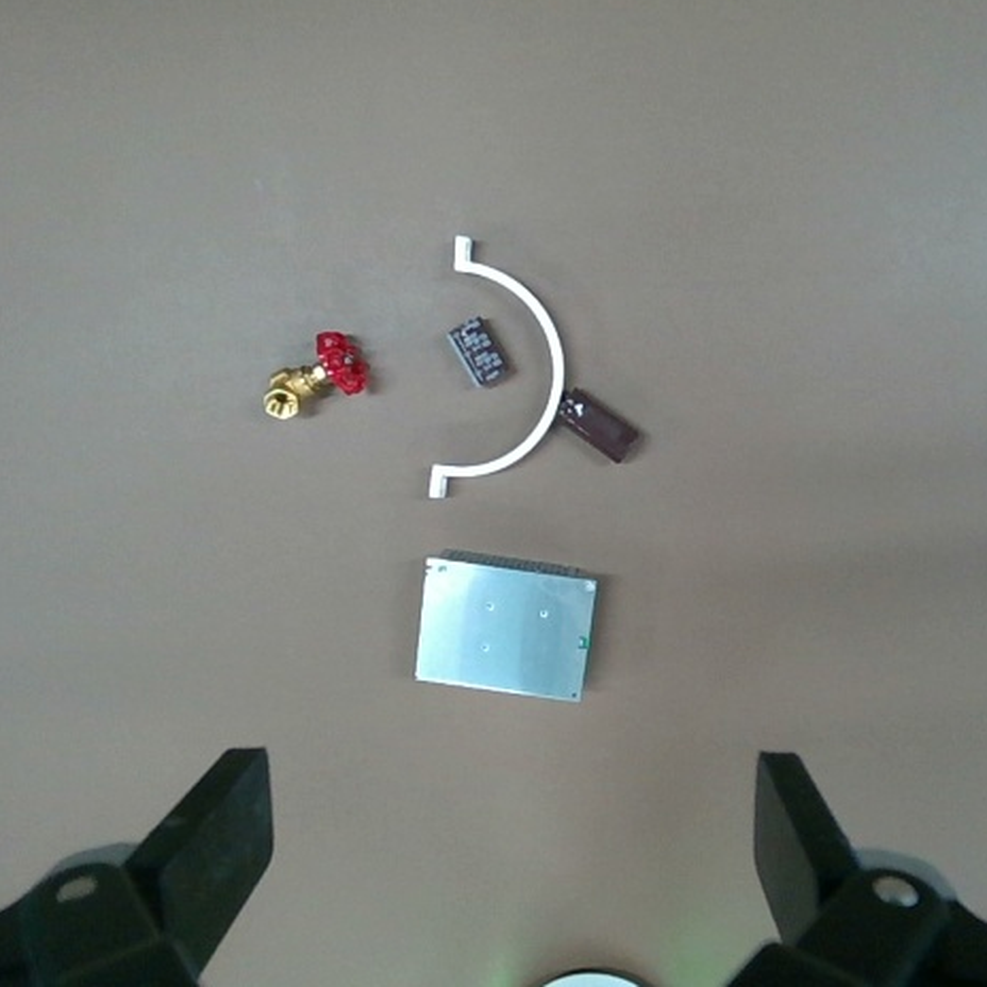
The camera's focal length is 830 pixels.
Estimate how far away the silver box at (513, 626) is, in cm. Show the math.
True span ≈ 13.0 cm
Endpoints: (421, 613), (589, 637)
Span in pixels = sqrt((589 - 421)^2 + (637 - 613)^2) = 170 px
Distance from the camera = focal length * true span / span in pixels = 830 * 13.0 / 170 = 63.5 cm
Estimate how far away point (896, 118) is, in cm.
60.5
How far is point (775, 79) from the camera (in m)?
0.604
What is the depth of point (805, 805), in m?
0.126
